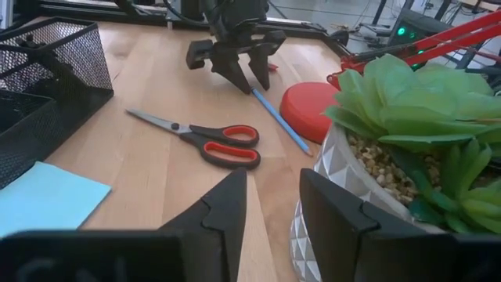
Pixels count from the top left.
the scissors lateral offset from the fingertips: 5.8 cm to the left
the thin blue pen distance from fingertips: 23.6 cm
distance from fingertips to the plant @ (430,108): 7.8 cm
forward fingertip travel left to the scissors: 19.5 cm
the organizer @ (55,75) left-right relation to gripper: left
vertical aim offset for the organizer @ (55,75), gripper frame: 2.7 cm up
the organizer @ (55,75) depth: 27.0 cm
